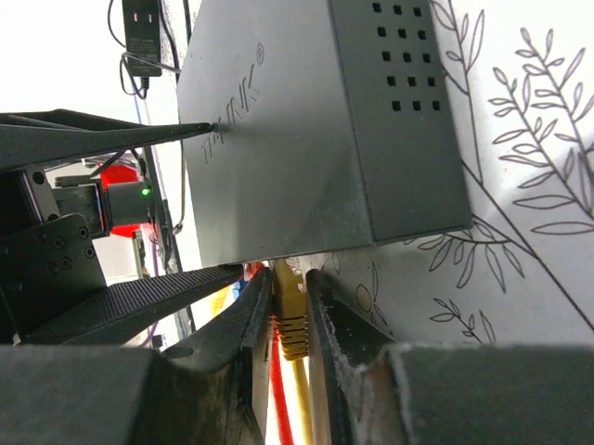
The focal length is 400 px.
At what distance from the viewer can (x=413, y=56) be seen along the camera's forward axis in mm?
81

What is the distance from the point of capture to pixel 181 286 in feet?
0.539

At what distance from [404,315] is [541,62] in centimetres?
6.7

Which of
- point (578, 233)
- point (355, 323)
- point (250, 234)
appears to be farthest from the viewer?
point (250, 234)

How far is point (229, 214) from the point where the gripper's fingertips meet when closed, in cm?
3.3

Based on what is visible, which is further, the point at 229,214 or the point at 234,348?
the point at 229,214

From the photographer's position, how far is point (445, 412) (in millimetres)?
30

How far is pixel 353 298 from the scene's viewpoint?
13.1cm

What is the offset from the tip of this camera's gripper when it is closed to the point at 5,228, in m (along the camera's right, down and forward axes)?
(-0.113, -0.018, 0.007)

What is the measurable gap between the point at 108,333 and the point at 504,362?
0.145 meters

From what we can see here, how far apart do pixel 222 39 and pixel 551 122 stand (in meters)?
0.102

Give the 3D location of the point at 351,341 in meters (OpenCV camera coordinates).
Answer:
(0.011, 0.023, 0.079)

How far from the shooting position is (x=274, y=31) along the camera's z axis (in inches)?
3.69

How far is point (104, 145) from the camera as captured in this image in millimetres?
137

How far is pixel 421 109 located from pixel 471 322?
0.046 meters

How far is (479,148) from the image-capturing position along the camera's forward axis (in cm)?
7.9

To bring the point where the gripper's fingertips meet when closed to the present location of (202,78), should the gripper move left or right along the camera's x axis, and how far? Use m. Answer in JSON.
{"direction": "left", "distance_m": 0.035}

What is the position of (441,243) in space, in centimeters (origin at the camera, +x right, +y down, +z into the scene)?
(3.3, 0.5, 9.2)

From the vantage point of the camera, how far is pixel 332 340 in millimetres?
80

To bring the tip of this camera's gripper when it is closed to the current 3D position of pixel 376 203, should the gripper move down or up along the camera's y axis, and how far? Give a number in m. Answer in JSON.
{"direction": "up", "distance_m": 0.023}

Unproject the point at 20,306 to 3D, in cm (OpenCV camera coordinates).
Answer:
(-10.9, 3.3, 15.5)

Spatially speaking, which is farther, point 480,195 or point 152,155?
point 152,155

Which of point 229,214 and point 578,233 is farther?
point 229,214

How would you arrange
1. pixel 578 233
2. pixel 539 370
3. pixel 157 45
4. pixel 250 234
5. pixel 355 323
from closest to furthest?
pixel 539 370 < pixel 578 233 < pixel 355 323 < pixel 250 234 < pixel 157 45

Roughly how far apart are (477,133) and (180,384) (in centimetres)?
7.0

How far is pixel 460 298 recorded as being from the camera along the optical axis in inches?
3.49

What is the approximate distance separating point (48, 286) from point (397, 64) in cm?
16.4
